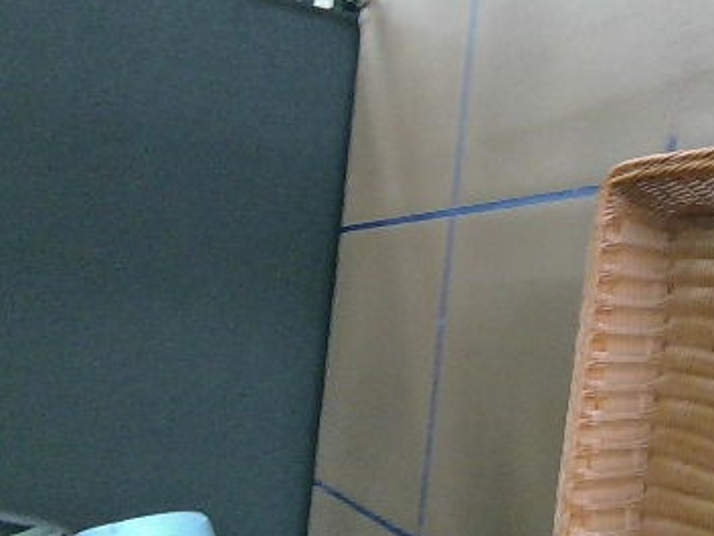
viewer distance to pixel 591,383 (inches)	28.5
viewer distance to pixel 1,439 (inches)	53.6
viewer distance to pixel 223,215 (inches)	57.6
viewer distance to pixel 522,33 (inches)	40.2
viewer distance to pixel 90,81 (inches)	55.0
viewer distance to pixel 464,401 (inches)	41.3
